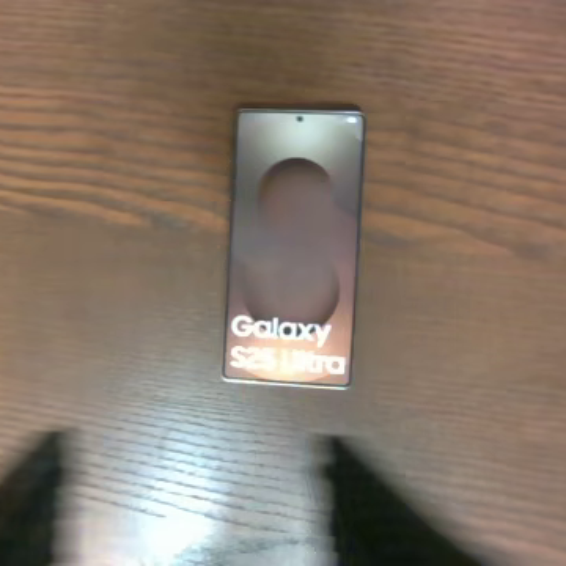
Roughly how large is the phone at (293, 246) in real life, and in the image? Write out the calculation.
Real size ≈ 16.5 cm
Edges: (286, 385), (301, 110)
Size in pixels = √((301 − 286)² + (385 − 110)²) = 275 px
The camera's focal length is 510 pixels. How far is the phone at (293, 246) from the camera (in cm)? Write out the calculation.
Distance = focal length × real size / size in pixels = 510 × 16.5 / 275 = 30.6 cm
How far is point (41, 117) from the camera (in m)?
0.326
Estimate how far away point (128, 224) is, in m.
0.322
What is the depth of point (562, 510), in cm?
30.3
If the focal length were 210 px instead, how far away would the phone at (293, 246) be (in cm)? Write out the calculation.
Distance = focal length × real size / size in pixels = 210 × 16.5 / 275 = 12.6 cm
